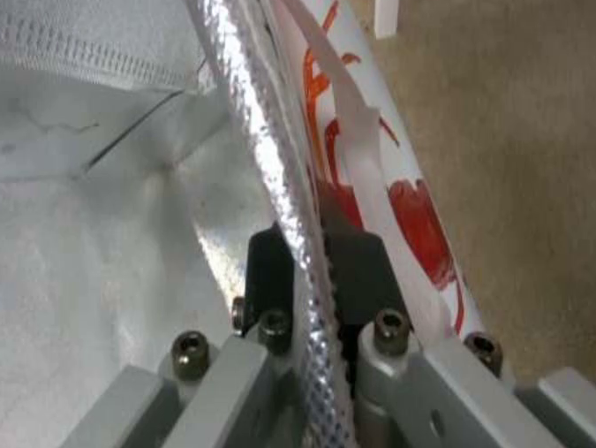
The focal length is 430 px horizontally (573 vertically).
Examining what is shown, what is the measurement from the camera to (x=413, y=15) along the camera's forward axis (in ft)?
3.38

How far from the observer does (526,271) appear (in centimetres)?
69.6

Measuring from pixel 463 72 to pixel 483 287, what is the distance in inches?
15.65

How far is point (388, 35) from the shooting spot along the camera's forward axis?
1014 mm

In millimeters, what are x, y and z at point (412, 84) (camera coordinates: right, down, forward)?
(244, -225, 931)

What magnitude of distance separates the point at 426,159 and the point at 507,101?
19.4cm

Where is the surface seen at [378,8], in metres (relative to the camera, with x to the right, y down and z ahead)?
(0.182, -0.370, 0.980)

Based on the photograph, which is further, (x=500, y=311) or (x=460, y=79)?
(x=460, y=79)

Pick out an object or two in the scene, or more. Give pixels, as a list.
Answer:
- foil-lined wall (22,240)

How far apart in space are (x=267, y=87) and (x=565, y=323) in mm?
699

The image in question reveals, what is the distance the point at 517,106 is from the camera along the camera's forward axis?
2.802 ft

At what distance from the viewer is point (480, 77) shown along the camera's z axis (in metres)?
0.91

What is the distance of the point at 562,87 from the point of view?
0.86 meters

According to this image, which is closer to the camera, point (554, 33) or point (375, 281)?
point (375, 281)

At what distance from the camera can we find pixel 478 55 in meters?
0.94

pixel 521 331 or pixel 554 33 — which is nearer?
pixel 521 331

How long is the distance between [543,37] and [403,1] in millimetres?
313

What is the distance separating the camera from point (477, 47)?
947mm
